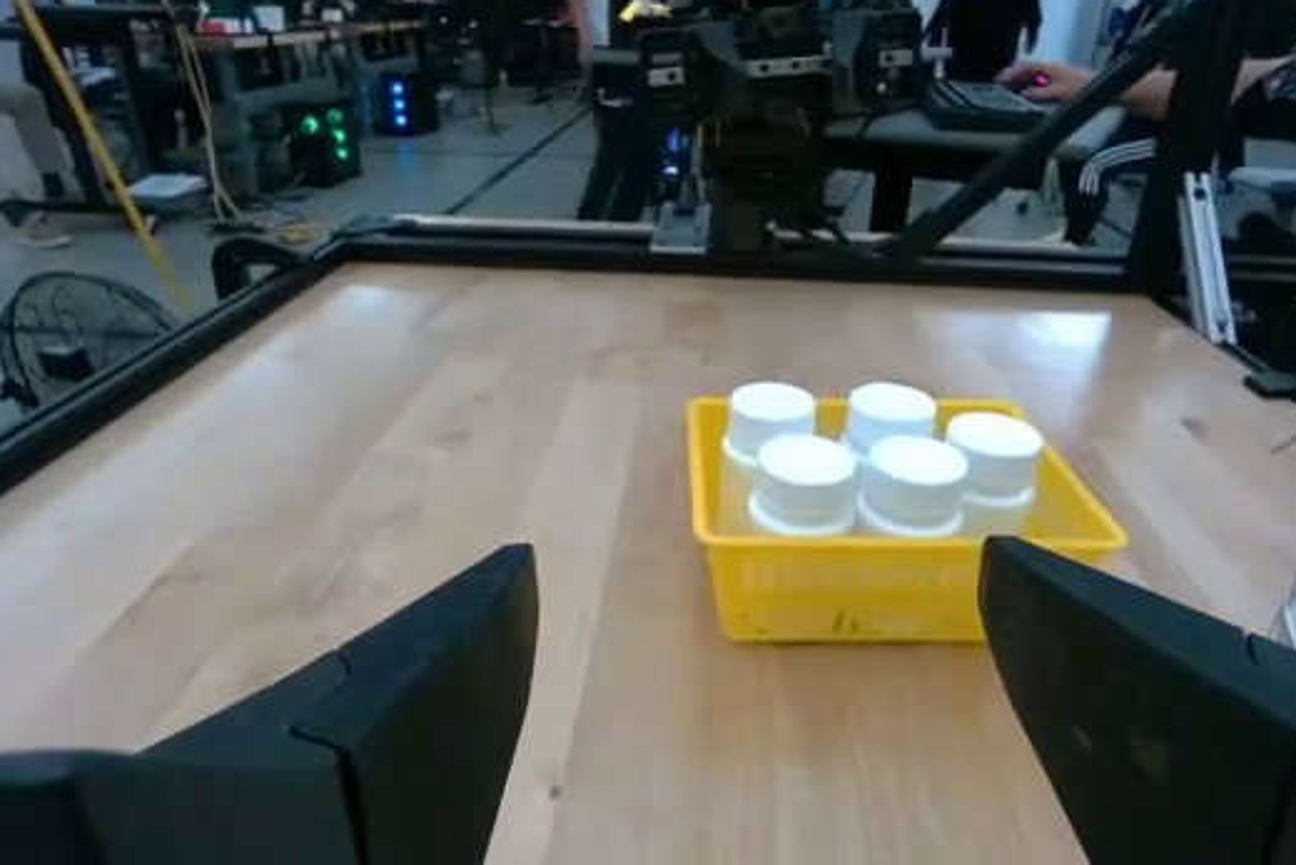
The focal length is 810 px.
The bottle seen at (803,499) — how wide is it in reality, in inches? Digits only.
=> 1.4
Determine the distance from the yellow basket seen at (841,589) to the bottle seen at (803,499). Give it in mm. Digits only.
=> 39
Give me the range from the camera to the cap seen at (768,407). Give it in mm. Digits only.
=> 334
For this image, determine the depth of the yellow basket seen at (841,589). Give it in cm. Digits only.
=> 29.9
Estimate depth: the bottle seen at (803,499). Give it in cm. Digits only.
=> 29.0
